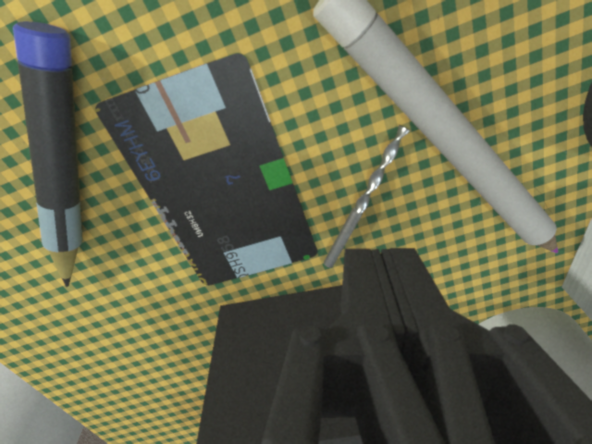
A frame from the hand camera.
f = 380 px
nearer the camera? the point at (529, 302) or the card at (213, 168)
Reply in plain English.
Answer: Looking at the point at (529, 302) and the card at (213, 168), the camera sits closer to the card at (213, 168).
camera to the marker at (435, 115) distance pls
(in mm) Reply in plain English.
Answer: The z-distance from the camera to the marker at (435, 115) is 119 millimeters.
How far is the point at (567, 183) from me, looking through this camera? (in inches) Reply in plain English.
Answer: The point at (567, 183) lies at roughly 6 inches from the camera.
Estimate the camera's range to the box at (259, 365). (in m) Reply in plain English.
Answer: The depth of the box at (259, 365) is 0.15 meters.
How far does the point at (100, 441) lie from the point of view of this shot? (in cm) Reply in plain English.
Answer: The distance from the camera to the point at (100, 441) is 141 centimeters.
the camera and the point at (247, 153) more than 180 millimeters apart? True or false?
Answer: False.
